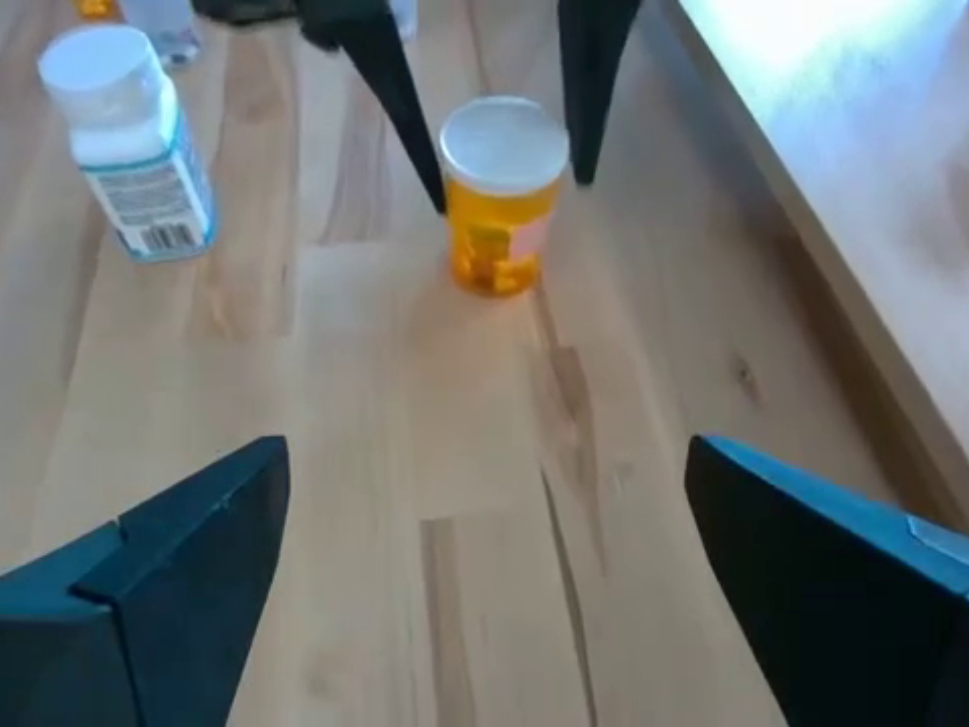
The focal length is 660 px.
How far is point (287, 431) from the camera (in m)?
0.239
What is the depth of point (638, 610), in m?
0.202
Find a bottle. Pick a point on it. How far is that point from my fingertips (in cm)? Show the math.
Where the fingertips would meet: at (510, 477), depth ≈ 10.9 cm
Bottle: at (112, 89), depth ≈ 22.7 cm
Ahead = object depth − fingertip depth = 22.7 − 10.9 = 11.8 cm
Right of the fingertips ≈ -12.6 cm
Down from the fingertips ≈ -11.3 cm
Distance = √(ahead² + right² + down²) = √(11.8² + (-12.6)² + (-11.3)²) = 20.6 cm
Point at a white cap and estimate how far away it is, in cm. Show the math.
Pixel: (501, 140)
Edges: (441, 146), (568, 146)
Apparent size = 568 − 441 = 127 px
Physical size ≈ 4.2 cm
Depth = focal length × physical size ÷ apparent size = 660 × 4.2 ÷ 127 = 21.8 cm
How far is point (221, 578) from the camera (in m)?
0.080
